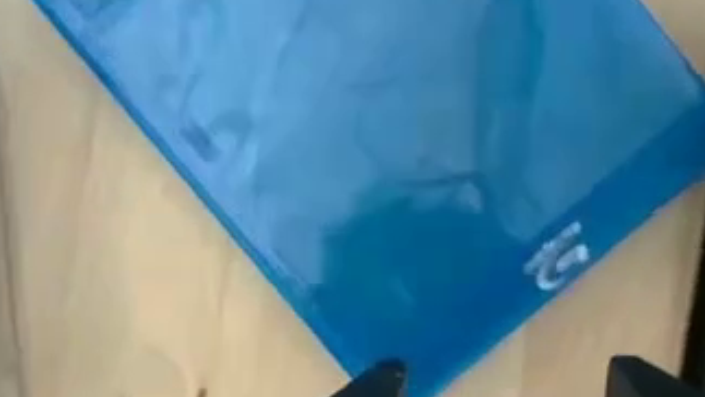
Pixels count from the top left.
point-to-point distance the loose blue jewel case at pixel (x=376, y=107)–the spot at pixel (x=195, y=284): 76 mm
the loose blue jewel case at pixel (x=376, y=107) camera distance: 210 mm
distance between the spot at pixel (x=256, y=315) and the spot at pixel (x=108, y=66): 83 mm
